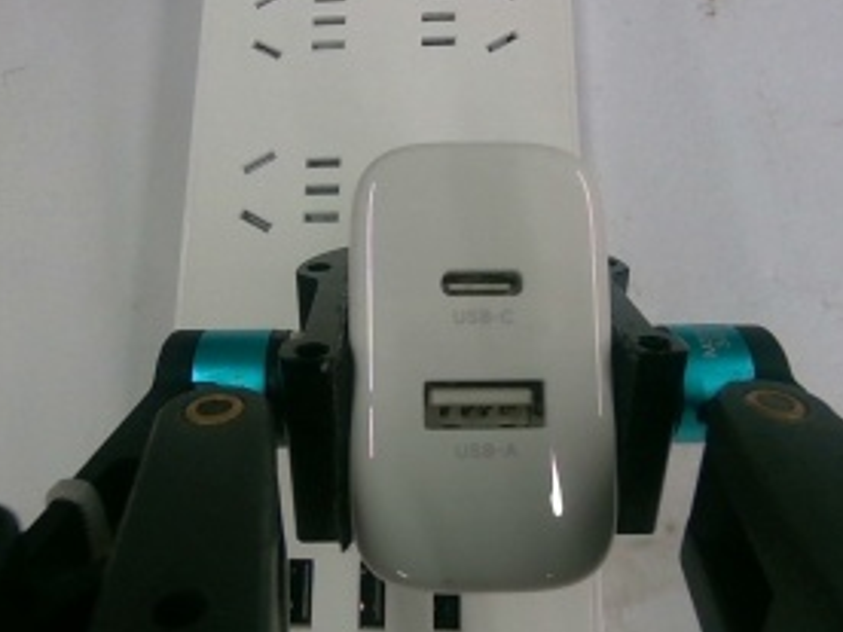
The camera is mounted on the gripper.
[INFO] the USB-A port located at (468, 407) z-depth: 8.8cm
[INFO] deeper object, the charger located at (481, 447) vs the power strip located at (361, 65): the power strip
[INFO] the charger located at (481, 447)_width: 3.4cm
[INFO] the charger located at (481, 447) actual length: 6.1cm
